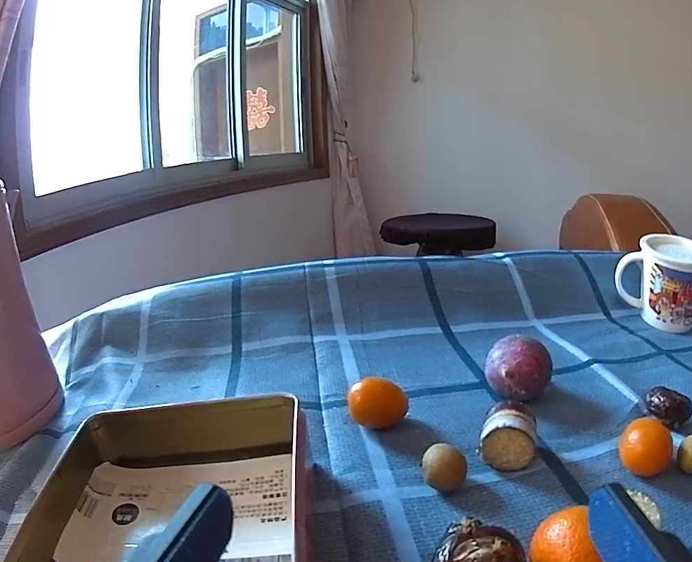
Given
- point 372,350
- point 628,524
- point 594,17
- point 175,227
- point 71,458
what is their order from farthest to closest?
1. point 594,17
2. point 175,227
3. point 372,350
4. point 71,458
5. point 628,524

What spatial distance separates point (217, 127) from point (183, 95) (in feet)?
0.863

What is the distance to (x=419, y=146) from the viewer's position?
2548 millimetres

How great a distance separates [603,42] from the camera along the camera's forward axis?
191.2 cm

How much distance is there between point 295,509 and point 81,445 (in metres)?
0.165

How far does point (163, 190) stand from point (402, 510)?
4.941 ft

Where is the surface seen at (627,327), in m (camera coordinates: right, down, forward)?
(0.323, 0.042, 0.418)

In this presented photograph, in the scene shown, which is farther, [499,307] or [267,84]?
[267,84]

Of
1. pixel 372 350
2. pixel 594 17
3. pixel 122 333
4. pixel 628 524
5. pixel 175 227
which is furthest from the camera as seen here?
pixel 594 17

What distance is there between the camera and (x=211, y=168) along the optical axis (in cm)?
172.0

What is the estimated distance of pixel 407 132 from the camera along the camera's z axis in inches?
100.55

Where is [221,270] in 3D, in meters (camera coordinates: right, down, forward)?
(-0.508, -0.057, 1.712)

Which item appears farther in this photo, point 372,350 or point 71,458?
point 372,350

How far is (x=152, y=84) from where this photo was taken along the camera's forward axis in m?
1.349

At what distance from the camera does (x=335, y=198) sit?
2.551 metres

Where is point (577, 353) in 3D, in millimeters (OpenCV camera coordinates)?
(217, 62, 360)

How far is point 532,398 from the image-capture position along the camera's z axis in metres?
0.299

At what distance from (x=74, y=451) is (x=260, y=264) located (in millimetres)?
1781

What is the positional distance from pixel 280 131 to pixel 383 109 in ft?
2.258

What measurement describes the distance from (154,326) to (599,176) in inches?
97.65

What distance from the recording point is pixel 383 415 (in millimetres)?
277

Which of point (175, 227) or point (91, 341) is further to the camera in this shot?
point (175, 227)

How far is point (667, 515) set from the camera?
0.534 ft
